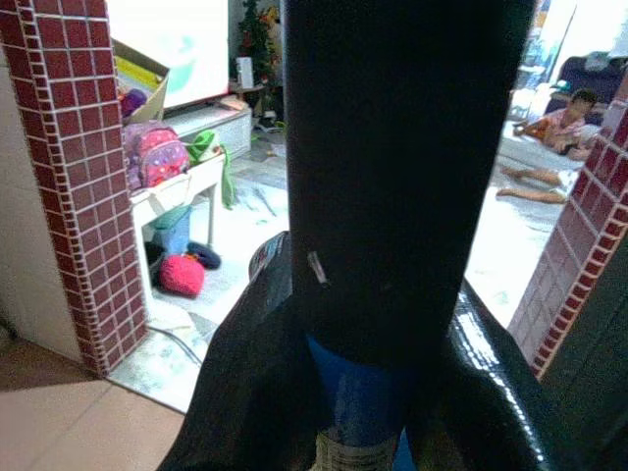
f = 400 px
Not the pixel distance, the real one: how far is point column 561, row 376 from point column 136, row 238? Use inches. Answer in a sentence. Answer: The actual distance between point column 561, row 376 and point column 136, row 238 is close to 37.6 in.
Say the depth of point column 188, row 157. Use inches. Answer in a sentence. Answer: The camera sees point column 188, row 157 at a depth of 49.7 in.
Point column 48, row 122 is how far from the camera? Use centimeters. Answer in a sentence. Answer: In this image, the depth of point column 48, row 122 is roughly 71.0 cm.
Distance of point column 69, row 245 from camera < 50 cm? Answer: no
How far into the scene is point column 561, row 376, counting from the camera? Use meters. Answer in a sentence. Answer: Relative to the camera, point column 561, row 376 sits at a depth of 0.576 m.
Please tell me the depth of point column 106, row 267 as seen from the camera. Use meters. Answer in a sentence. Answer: In camera coordinates, point column 106, row 267 has a depth of 0.925 m.
